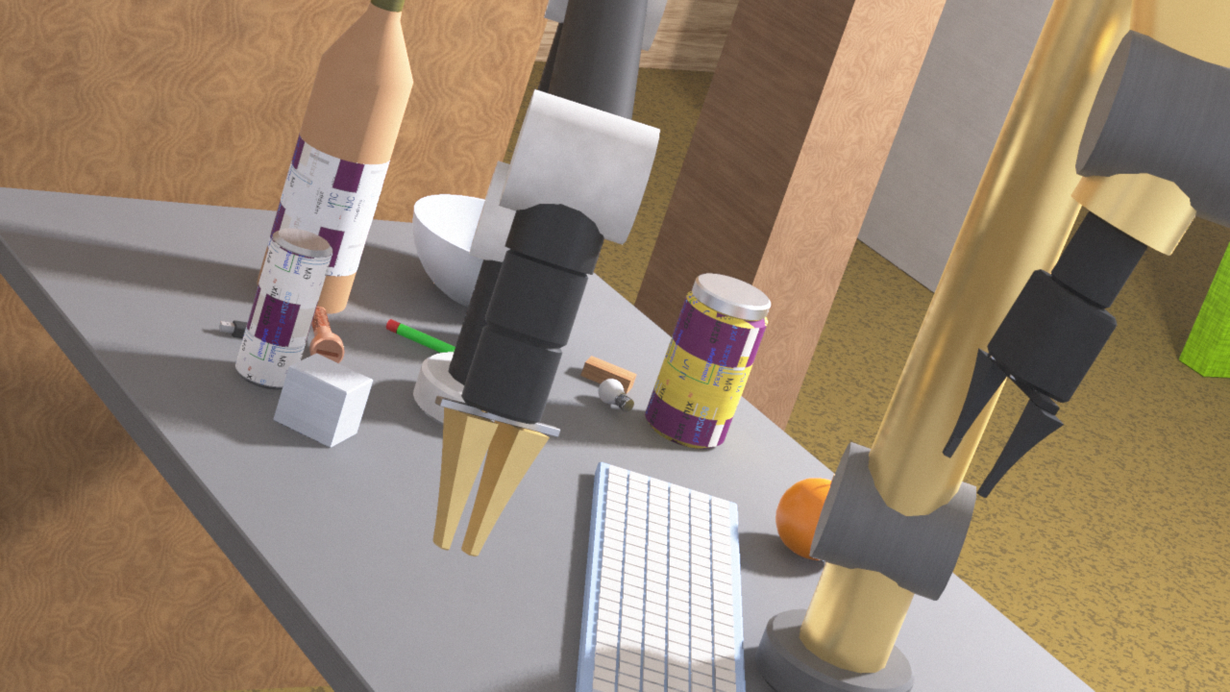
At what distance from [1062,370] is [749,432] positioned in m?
0.89

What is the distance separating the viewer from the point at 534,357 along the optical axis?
1.75 meters

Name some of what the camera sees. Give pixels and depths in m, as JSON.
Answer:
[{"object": "bulb", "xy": [615, 395], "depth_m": 2.357}, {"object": "bottle", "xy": [348, 143], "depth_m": 2.286}]

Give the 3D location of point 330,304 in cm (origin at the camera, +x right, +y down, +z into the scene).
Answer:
(-27.0, -4.0, 235.4)

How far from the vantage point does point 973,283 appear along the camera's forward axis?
70.17 inches

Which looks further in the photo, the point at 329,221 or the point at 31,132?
the point at 31,132

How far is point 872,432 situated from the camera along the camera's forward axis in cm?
458.8

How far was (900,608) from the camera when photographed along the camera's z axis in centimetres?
191.6

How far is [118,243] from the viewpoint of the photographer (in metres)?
2.35

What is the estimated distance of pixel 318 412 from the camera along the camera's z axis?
2.08 meters

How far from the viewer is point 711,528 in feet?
7.04

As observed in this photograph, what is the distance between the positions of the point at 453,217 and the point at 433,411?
0.42 meters

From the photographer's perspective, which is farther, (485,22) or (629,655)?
(485,22)

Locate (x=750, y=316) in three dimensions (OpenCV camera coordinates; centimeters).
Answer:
(12.6, -2.7, 229.3)

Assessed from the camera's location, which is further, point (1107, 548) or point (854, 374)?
point (854, 374)

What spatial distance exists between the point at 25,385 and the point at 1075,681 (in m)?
1.20

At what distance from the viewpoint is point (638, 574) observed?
200.7 centimetres

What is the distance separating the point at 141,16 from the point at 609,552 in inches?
34.29
